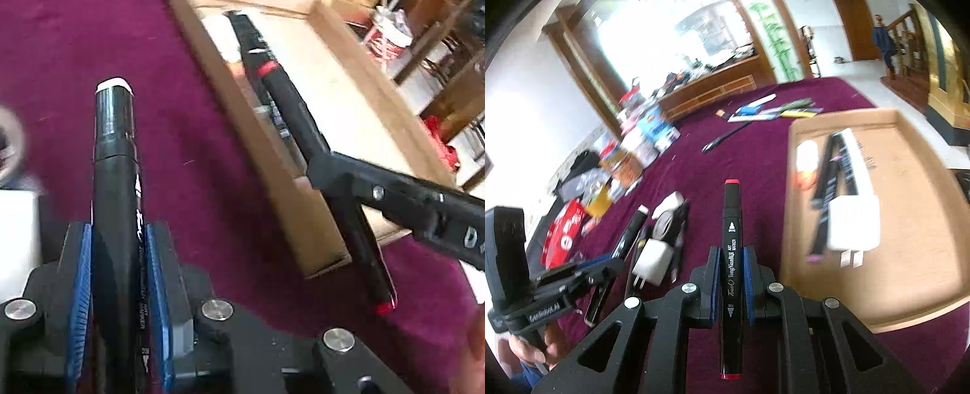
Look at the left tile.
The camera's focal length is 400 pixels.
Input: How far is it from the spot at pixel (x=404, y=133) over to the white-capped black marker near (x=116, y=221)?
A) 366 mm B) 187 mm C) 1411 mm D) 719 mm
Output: A) 366 mm
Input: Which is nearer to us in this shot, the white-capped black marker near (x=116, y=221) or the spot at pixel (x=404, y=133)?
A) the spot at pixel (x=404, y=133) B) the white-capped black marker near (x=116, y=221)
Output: B) the white-capped black marker near (x=116, y=221)
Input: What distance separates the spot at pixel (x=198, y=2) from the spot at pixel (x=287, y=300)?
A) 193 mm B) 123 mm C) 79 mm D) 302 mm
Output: D) 302 mm
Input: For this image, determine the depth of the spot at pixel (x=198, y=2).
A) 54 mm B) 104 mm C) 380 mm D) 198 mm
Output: C) 380 mm
